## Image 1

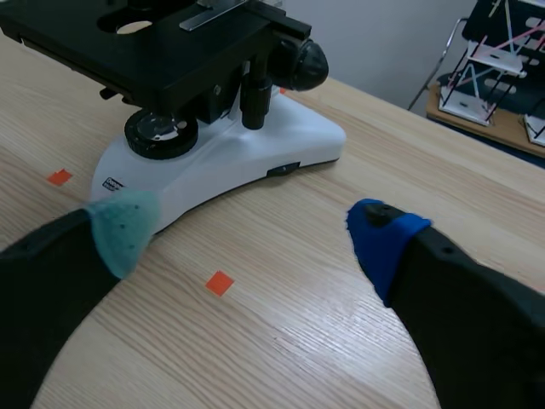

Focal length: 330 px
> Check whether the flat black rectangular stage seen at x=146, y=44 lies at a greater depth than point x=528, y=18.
No.
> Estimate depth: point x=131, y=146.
29.3 cm.
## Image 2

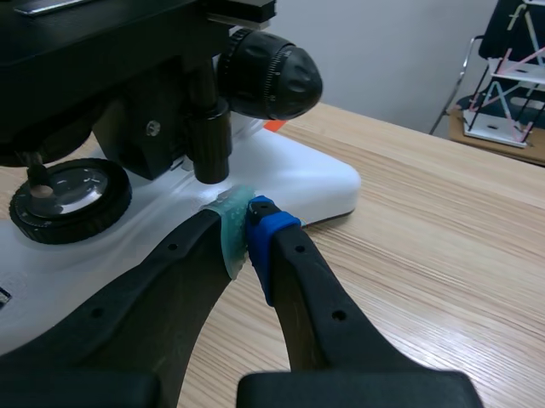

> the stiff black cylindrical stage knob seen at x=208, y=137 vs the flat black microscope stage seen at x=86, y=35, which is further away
The stiff black cylindrical stage knob.
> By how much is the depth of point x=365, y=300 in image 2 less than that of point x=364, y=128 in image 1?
23.4 cm.
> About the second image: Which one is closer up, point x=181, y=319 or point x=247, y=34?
Point x=181, y=319.
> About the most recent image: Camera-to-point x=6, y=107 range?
9.1 cm.
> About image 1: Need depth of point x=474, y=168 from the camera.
45.6 cm.
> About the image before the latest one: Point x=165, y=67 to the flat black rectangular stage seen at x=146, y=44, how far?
2.7 cm.
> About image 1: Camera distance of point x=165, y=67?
19.0 cm.
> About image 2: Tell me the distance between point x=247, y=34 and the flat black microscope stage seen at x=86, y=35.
12.0 cm.
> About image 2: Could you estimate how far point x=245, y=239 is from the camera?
12.6 cm.
